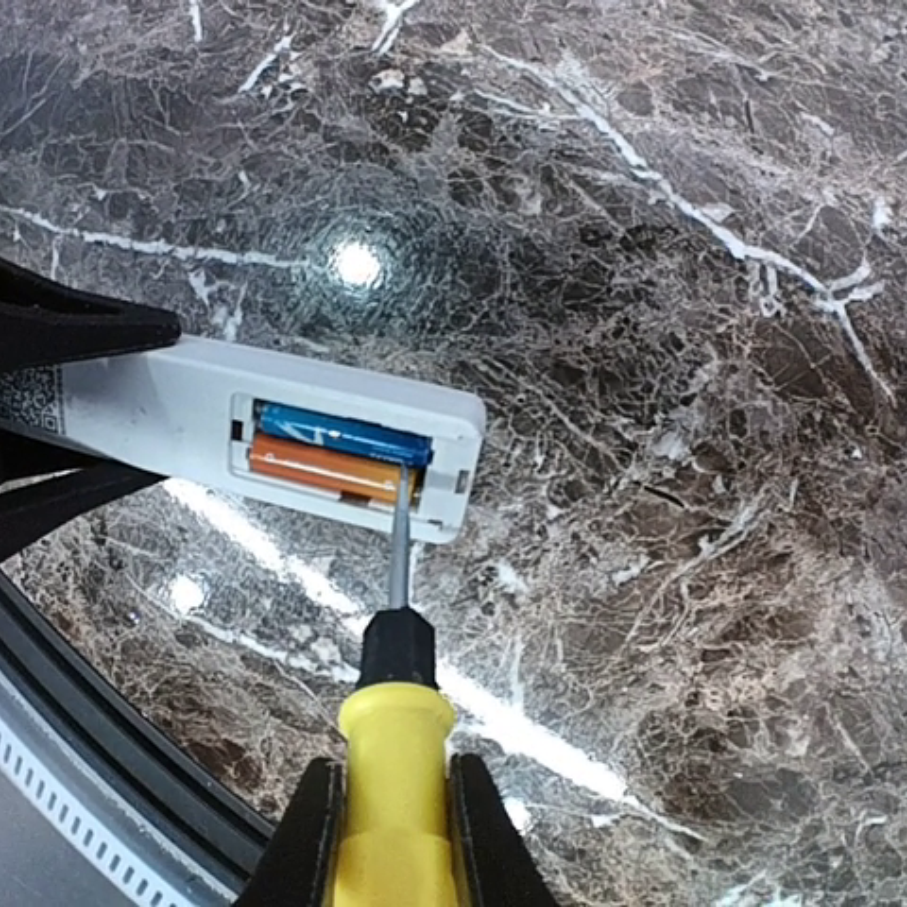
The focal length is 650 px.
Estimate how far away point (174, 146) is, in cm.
29.7
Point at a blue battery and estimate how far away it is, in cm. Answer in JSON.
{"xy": [291, 424], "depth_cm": 15.5}
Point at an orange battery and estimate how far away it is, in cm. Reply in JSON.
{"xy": [291, 462], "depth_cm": 16.0}
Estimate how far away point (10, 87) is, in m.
0.344
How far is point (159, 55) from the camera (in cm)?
30.4
